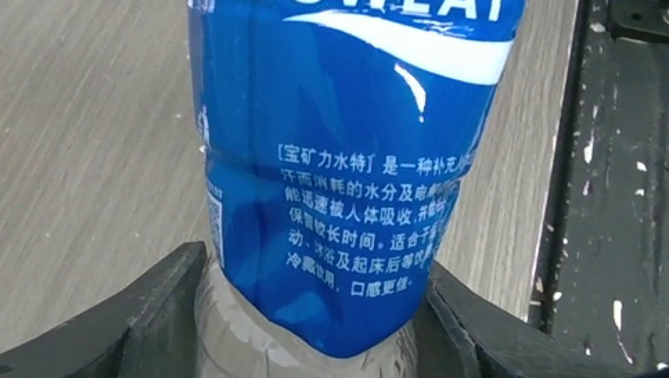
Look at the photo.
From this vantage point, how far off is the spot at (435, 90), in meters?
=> 0.084 m
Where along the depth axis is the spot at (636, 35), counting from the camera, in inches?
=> 14.9 in
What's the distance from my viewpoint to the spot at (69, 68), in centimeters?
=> 36.9 cm
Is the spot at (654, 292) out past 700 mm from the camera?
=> no
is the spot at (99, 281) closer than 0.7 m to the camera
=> yes
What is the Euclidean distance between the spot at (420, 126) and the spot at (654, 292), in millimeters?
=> 271 mm
